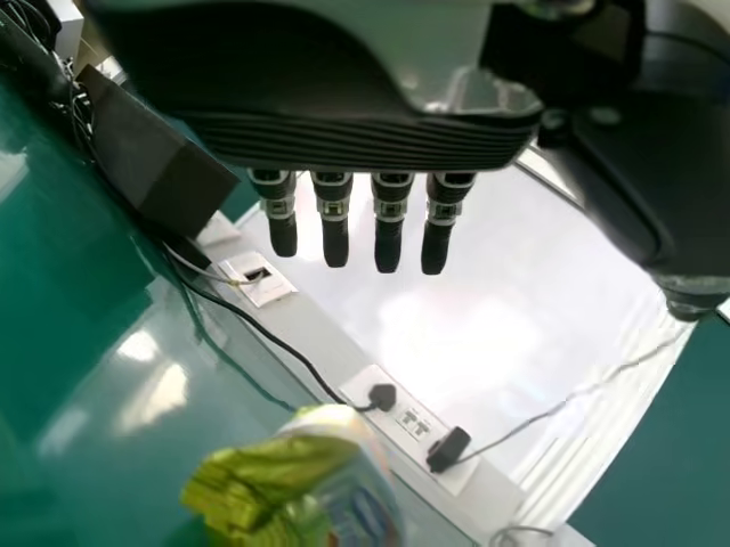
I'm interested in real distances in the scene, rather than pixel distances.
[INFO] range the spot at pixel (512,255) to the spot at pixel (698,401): 40 cm
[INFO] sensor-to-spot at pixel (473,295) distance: 69 cm
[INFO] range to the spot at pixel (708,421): 58 cm
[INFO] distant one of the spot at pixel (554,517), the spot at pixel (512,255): the spot at pixel (512,255)
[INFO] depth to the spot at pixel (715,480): 54 cm
